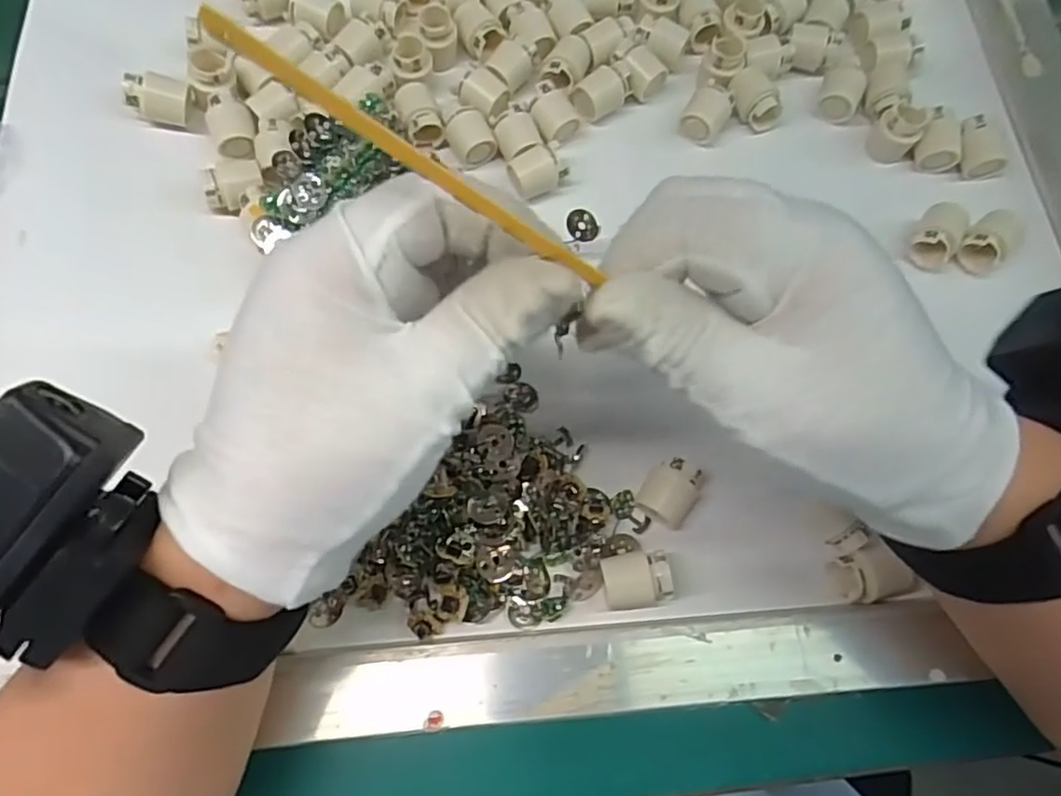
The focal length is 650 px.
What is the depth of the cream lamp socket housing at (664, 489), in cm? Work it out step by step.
Endpoints: (686, 461), (649, 516)
Physical size ≈ 2.8 cm
Size in the image = √((686 − 649)² + (516 − 461)²) = 66 px
Depth = focal length × physical size / size in the image = 650 × 2.8 / 66 = 27.6 cm
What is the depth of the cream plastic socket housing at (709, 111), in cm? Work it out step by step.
Endpoints: (722, 88), (691, 140)
Physical size ≈ 3.1 cm
Size in the image = √((722 − 691)² + (140 − 88)²) = 61 px
Depth = focal length × physical size / size in the image = 650 × 3.1 / 61 = 33.0 cm
